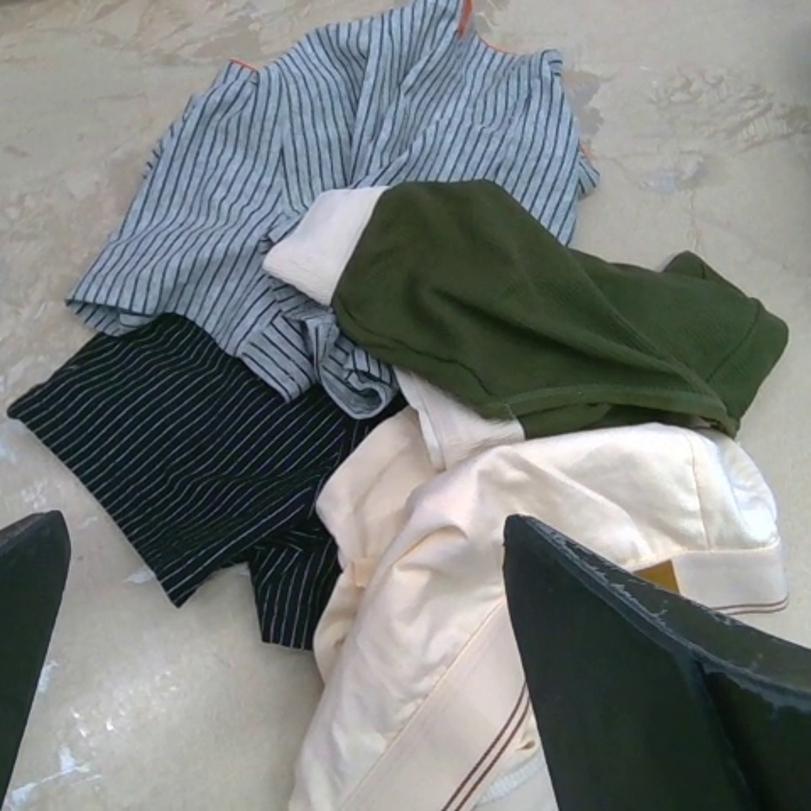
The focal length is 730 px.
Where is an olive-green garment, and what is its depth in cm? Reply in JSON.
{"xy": [575, 342], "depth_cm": 30.3}
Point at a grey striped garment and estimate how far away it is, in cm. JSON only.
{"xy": [391, 102], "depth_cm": 39.3}
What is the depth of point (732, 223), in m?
0.411
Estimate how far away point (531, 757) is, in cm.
26.1
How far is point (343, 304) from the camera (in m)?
0.326
